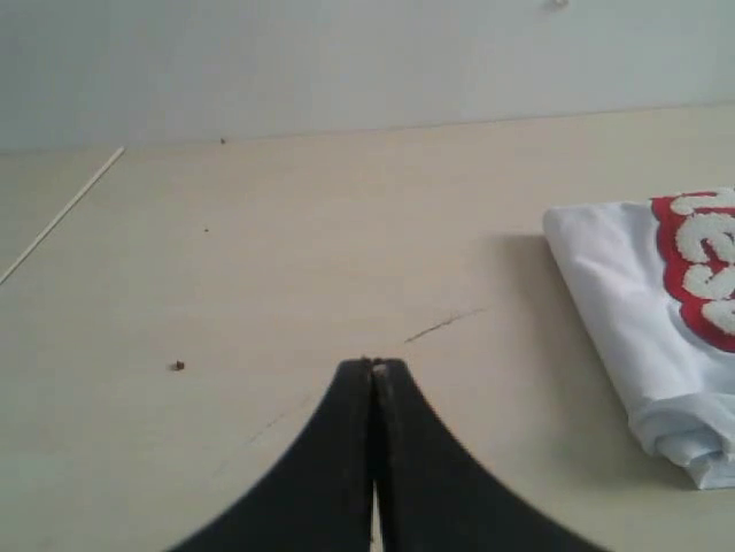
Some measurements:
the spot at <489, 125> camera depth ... 0.65 metres
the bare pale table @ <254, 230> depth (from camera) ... 0.51 metres
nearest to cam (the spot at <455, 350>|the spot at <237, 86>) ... the spot at <455, 350>
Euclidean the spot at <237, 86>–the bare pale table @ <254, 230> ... 0.21 metres
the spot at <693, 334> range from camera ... 0.31 metres
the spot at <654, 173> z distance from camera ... 0.52 metres
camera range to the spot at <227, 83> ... 0.63 metres
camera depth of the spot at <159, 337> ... 0.40 metres
